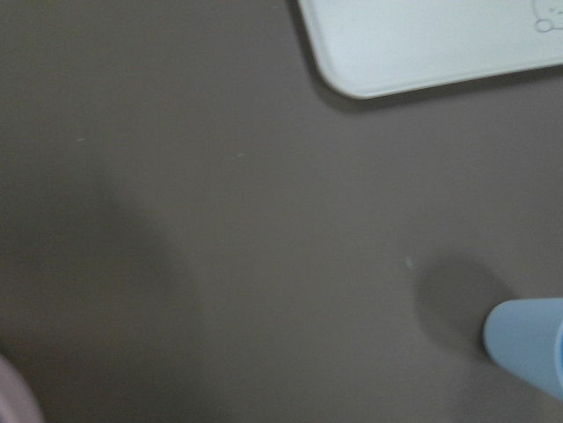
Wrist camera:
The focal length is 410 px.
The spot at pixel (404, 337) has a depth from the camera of thirty-two centimetres.
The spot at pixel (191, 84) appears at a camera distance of thirty-one centimetres.
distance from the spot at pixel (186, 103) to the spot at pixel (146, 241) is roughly eleven centimetres
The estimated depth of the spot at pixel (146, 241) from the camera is twenty-nine centimetres.
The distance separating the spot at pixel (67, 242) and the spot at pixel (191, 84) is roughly fourteen centimetres.
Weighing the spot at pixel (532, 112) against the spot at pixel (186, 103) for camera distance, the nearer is the spot at pixel (186, 103).
